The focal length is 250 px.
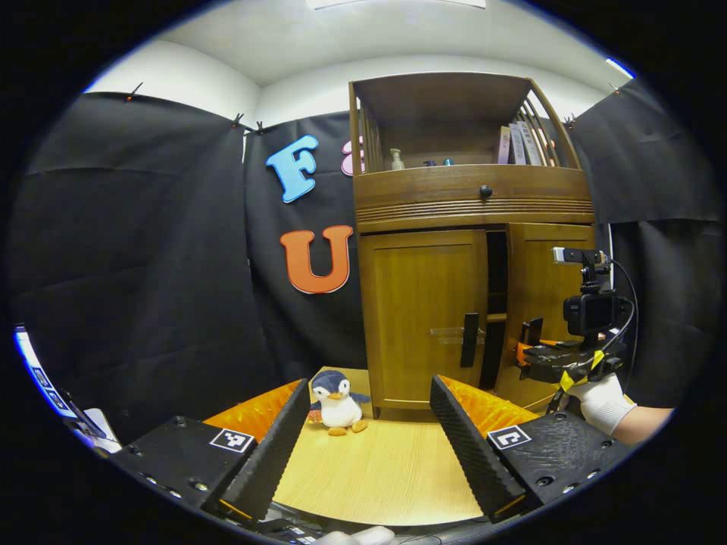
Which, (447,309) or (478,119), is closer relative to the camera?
(447,309)

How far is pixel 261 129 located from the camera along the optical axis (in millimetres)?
953

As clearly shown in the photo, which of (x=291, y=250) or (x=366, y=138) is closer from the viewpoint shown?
(x=366, y=138)

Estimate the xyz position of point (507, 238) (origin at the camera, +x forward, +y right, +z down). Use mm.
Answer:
(403, 274, -75)

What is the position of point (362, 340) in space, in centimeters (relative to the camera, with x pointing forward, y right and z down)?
(94.6, -0.6, 31.2)

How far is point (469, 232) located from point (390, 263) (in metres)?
0.18

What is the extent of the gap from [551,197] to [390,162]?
568 mm

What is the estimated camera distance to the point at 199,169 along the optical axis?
2.351 ft

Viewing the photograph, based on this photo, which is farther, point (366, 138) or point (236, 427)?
point (366, 138)

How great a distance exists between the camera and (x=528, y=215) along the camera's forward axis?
39.2 centimetres

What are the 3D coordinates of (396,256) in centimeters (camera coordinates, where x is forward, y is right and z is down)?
(48.6, 6.7, -3.6)

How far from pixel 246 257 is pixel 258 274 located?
104mm

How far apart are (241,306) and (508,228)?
0.93 meters

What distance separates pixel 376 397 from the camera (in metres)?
0.57

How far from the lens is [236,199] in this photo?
0.89 meters

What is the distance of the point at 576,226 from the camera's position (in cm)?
34.8

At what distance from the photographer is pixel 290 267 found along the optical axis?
971 millimetres

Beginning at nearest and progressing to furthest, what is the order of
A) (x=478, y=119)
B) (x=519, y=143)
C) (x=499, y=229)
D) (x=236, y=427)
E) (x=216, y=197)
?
1. (x=236, y=427)
2. (x=499, y=229)
3. (x=519, y=143)
4. (x=478, y=119)
5. (x=216, y=197)

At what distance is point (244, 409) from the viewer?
0.09m

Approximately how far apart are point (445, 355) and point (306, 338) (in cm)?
66.6

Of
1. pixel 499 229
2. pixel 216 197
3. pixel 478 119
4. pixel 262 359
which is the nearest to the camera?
pixel 499 229

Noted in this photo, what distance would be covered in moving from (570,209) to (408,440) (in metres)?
0.73

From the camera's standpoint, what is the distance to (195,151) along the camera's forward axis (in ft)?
2.24
